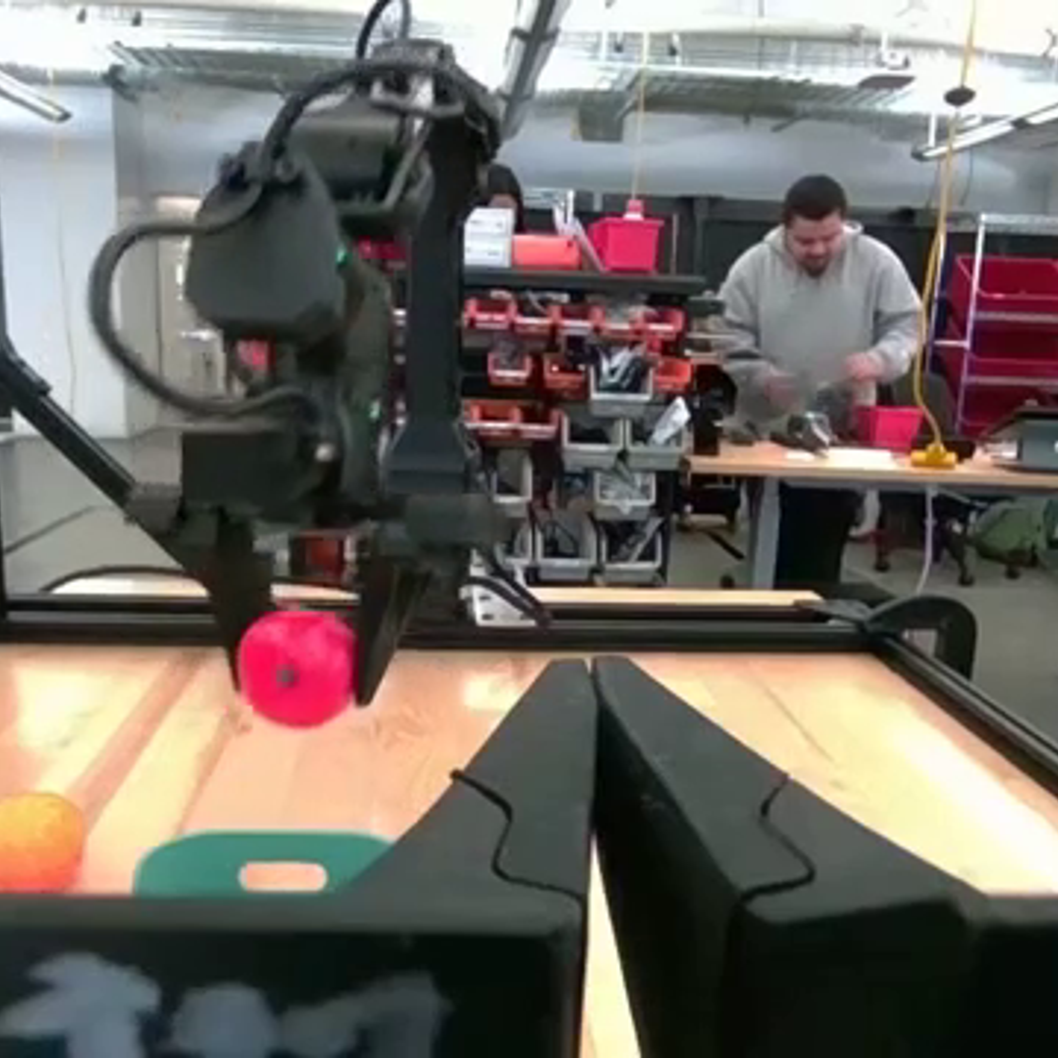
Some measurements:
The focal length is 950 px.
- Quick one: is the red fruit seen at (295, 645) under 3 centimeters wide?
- No
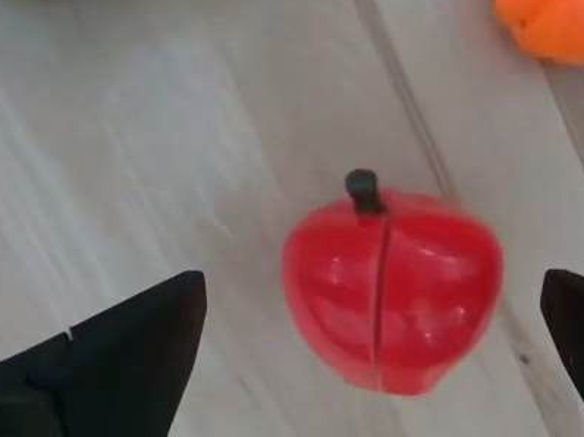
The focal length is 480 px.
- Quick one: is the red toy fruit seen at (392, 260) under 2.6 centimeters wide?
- No
